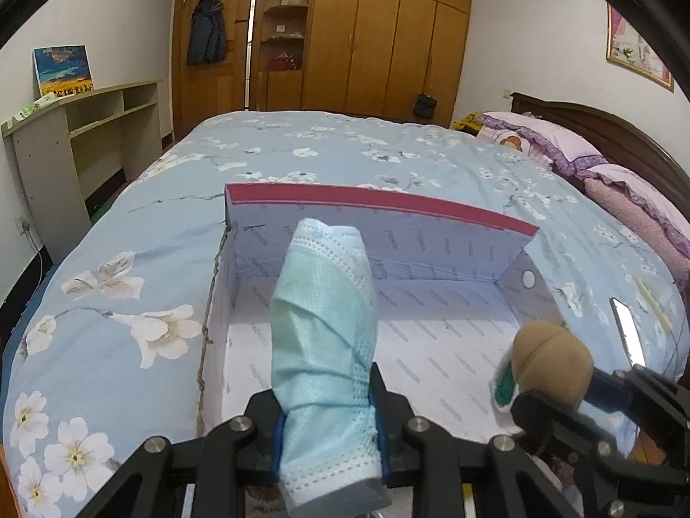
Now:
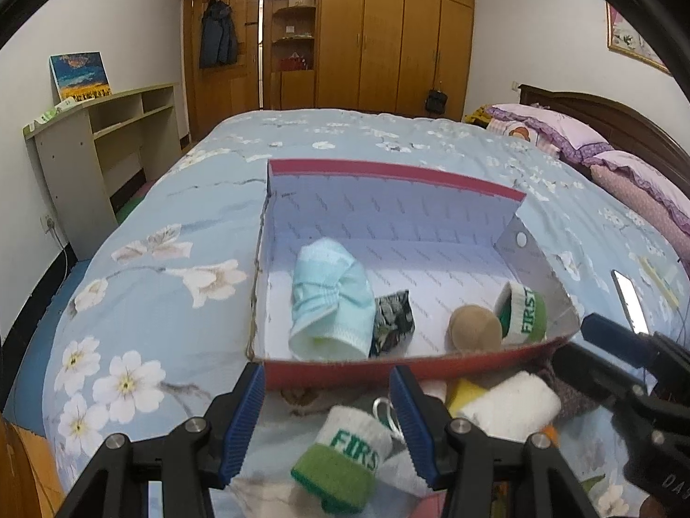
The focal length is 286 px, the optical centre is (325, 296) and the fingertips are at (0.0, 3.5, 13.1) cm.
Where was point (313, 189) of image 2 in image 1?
[284, 221]
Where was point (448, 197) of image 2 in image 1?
[449, 230]
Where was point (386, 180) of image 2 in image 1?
[376, 210]
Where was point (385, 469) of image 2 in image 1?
out of view
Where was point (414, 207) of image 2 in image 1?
[409, 241]
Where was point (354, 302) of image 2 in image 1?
[328, 371]
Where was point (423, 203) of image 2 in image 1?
[419, 237]
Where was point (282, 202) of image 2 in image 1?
[245, 236]
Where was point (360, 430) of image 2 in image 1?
out of view
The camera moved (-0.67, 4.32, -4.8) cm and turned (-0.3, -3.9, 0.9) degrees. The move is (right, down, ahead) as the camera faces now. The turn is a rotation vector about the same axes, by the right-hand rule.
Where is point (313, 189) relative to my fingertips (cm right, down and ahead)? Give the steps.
Match in image 1: (284, 221)
Lens distortion: too large to triangulate
Depth: about 25.0 cm
Right of the camera: about -1.1 cm
Down from the camera: about -9.8 cm
Offset = (right, down, depth) - fingertips = (-1.1, -9.8, 25.0) - (0.0, 3.5, 13.1) = (-1.1, -13.3, 11.9) cm
Between the fingers? no
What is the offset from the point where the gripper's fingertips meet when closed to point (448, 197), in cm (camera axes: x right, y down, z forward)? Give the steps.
Match in image 1: (449, 230)
Lens distortion: too large to triangulate
Depth: about 26.0 cm
Right of the camera: about 12.5 cm
Down from the camera: about -10.1 cm
Offset = (right, down, depth) - fingertips = (12.5, -10.1, 26.0) - (0.0, 3.5, 13.1) = (12.5, -13.6, 12.9) cm
Between the fingers? no
